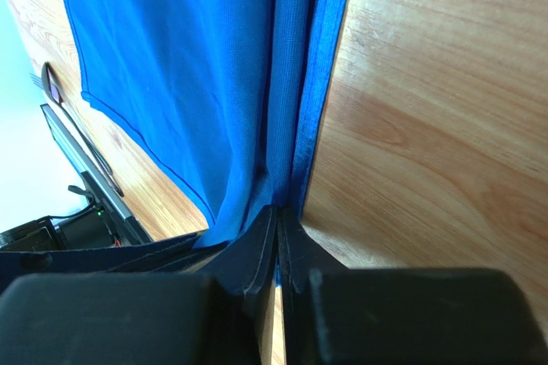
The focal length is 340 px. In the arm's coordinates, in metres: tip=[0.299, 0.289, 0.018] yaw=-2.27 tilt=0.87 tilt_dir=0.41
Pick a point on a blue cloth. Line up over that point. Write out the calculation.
Blue cloth: at (207, 54)
Going straight down, the gripper lands at: (286, 208)
Offset right in the picture ≈ -0.047 m
Offset up in the picture ≈ 0.060 m
Picture right, in the arm's axes = (cos(yaw), sin(yaw)) = (cos(-2.27), sin(-2.27)) = (-0.644, -0.765)
Picture up, in the arm's axes = (-sin(yaw), cos(yaw)) = (0.765, -0.644)
Move = offset right × picture right + offset up × picture up = -0.047 × (-0.644, -0.765) + 0.060 × (0.765, -0.644) = (0.076, -0.003) m
New position = tip + move = (0.299, 0.289) + (0.076, -0.003) = (0.375, 0.286) m
Distance to move = √(0.076² + (-0.003)²) = 0.076 m
Lined up to begin with (within 0.02 m)? 0.076 ≥ 0.02, so no
